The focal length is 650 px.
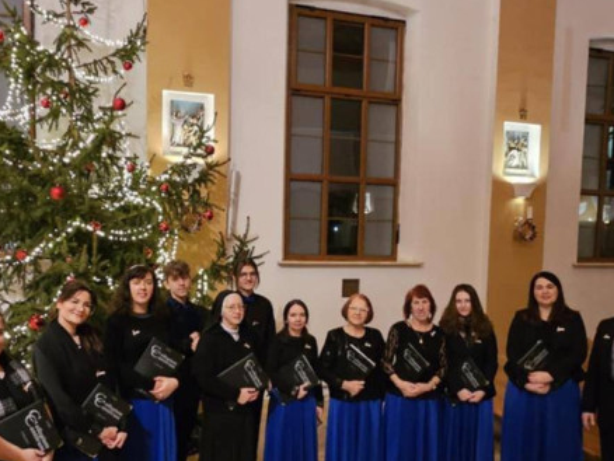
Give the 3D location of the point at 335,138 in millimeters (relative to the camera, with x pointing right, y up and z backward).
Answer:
(319, 1004, -7461)

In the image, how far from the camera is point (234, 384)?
3.54 m

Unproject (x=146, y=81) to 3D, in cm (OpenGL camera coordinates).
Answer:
(-149, 134, -617)

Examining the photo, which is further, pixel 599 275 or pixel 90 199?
pixel 599 275

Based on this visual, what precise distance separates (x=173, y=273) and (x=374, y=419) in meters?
1.61

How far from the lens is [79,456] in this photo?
2713 mm

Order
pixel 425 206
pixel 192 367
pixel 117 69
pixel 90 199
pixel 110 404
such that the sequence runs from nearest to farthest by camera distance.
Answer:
pixel 110 404, pixel 192 367, pixel 90 199, pixel 117 69, pixel 425 206

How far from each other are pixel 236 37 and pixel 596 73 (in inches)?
187

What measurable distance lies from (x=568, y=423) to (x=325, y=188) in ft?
13.1

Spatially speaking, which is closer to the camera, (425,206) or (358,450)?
(358,450)

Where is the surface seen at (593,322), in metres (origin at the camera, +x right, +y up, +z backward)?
(3.54, -1.17, -8.04)

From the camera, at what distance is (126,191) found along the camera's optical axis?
4.72 metres

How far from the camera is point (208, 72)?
6.34 metres

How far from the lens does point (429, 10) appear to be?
292 inches

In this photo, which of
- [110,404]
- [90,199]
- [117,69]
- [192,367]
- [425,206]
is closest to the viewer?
[110,404]

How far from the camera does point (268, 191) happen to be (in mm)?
6716

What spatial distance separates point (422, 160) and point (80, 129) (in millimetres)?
3842

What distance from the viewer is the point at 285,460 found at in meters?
3.90

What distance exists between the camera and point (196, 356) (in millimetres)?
3624

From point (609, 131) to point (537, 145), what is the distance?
1646mm

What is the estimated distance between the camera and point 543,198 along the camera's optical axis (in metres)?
7.67

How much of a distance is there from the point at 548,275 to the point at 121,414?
2.63m
